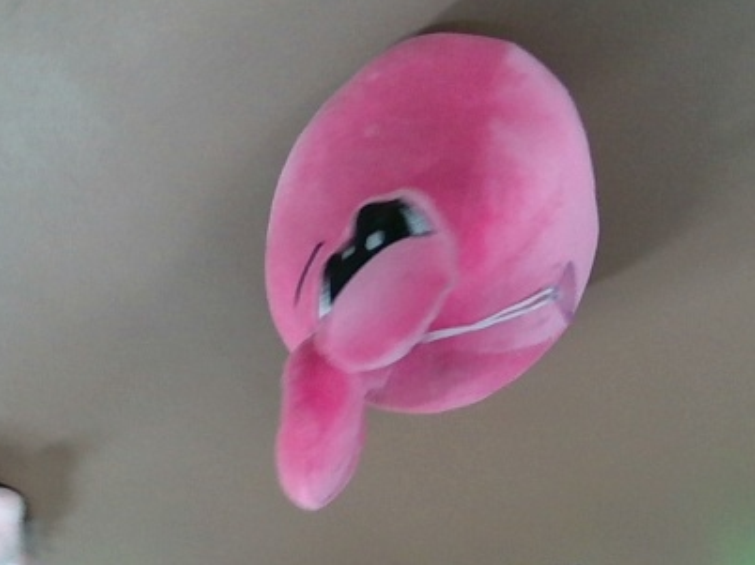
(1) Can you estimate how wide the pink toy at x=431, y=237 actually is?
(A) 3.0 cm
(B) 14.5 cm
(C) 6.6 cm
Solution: B
